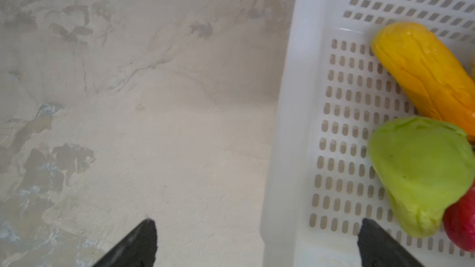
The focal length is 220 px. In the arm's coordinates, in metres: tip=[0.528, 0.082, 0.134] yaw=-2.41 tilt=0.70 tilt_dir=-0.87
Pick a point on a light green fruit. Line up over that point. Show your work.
Light green fruit: at (419, 150)
Where the gripper would land: (254, 230)
Gap right in the picture ≈ 0.111 m
Gap up in the picture ≈ 0.036 m
Picture right, in the arm's axes = (cos(yaw), sin(yaw)) = (cos(-2.41), sin(-2.41)) = (-0.744, -0.668)
Picture up, in the arm's axes = (-sin(yaw), cos(yaw)) = (0.668, -0.744)
Move = gap right · picture right + gap up · picture up = 0.111 · (-0.744, -0.668) + 0.036 · (0.668, -0.744) = (-0.059, -0.101) m
Target = tip + move = (0.528, 0.082) + (-0.059, -0.101) = (0.469, -0.019) m
Distance to move = √((-0.059)² + (-0.101)²) = 0.117 m
Lined up before the move (within 0.02 m)? 0.117 ≥ 0.02, so no
